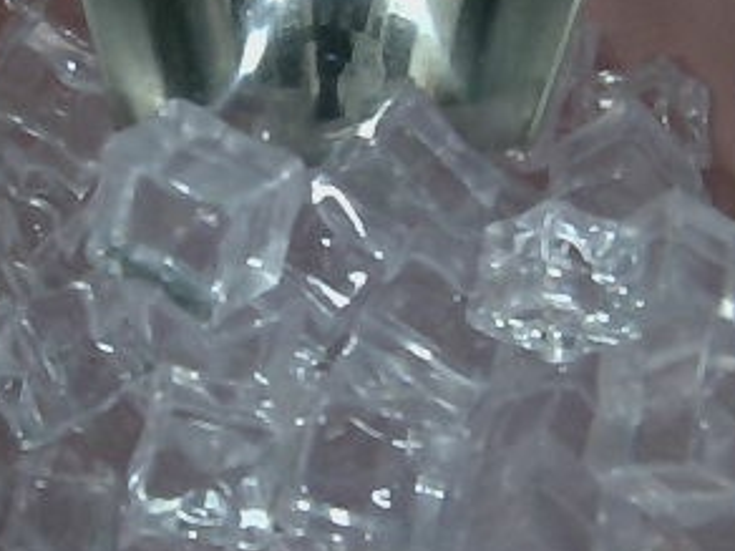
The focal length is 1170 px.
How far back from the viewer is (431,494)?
0.572 feet

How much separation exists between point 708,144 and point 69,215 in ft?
0.393

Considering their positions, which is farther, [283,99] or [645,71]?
[645,71]

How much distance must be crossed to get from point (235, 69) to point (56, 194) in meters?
0.037

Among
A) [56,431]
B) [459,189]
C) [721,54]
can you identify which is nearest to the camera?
[56,431]

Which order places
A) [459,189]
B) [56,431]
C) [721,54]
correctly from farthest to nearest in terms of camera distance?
[721,54]
[459,189]
[56,431]

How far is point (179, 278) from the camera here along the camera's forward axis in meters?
0.181

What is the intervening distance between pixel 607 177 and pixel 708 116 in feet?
0.111

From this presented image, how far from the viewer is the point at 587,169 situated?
0.207 metres

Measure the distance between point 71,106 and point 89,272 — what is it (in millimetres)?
33

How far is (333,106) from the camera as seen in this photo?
7.95 inches

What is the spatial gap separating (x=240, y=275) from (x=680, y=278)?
70 millimetres

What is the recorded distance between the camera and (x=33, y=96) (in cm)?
20.0

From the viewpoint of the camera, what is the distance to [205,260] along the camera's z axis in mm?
181

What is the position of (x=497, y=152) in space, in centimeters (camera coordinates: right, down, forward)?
(2.3, -2.2, 21.3)

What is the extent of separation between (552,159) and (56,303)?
0.295 ft

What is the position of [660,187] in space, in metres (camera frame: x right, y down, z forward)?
(0.051, -0.015, 0.208)

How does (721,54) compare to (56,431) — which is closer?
(56,431)

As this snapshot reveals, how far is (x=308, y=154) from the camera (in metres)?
0.202

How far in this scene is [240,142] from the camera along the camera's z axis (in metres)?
0.187

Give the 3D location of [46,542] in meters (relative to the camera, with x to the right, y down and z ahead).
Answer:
(-0.046, 0.038, 0.164)

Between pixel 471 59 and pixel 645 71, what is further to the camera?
pixel 645 71

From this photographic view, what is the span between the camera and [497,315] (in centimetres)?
18.9
